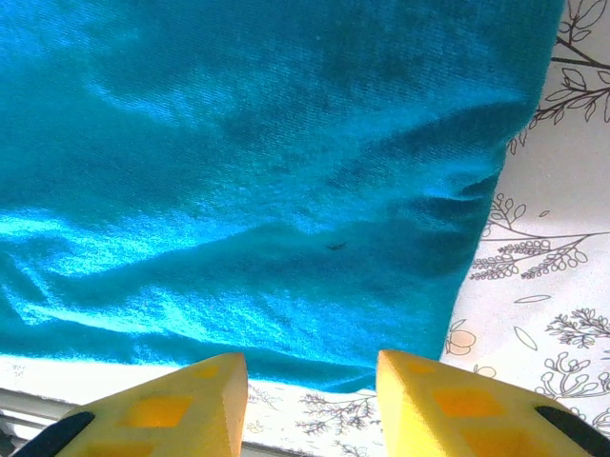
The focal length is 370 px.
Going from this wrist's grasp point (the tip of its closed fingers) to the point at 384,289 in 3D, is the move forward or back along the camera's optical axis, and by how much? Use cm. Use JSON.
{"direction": "forward", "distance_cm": 2.8}

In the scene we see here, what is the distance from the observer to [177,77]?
9.4 centimetres

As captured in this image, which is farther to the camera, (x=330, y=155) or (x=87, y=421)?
(x=330, y=155)

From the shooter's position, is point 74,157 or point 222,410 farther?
point 74,157

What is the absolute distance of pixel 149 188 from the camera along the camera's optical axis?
0.110 m

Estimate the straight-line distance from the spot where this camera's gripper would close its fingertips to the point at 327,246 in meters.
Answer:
0.040

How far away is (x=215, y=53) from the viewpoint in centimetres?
9.0

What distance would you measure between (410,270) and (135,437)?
0.086 m

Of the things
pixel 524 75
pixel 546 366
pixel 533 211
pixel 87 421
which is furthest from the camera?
pixel 546 366

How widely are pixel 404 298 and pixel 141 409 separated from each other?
82 millimetres

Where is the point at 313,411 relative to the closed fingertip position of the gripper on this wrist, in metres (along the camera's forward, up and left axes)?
(0.095, -0.058, -0.001)

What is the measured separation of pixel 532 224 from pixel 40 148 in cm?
15.3

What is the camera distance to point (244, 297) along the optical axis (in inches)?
5.03

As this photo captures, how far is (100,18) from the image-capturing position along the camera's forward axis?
0.094 meters

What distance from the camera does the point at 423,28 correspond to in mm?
82

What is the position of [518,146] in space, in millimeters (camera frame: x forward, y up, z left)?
(103, 23, -59)

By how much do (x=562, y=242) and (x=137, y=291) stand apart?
143 mm

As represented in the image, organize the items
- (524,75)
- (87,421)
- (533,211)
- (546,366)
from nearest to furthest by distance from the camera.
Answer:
(87,421) → (524,75) → (533,211) → (546,366)

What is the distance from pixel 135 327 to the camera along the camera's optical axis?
0.481 feet

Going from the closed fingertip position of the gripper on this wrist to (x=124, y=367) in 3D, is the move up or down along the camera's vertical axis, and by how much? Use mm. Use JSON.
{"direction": "down", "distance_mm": 42}

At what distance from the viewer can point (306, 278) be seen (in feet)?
0.406

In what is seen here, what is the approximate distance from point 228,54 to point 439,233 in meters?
0.076

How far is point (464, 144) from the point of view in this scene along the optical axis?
3.61 inches

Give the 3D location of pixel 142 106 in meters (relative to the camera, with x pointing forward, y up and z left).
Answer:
(0.099, 0.033, 0.044)

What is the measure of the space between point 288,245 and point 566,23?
93mm

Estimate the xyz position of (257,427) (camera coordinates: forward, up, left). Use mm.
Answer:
(207, -112, 28)

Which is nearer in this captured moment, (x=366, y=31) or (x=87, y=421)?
(x=87, y=421)
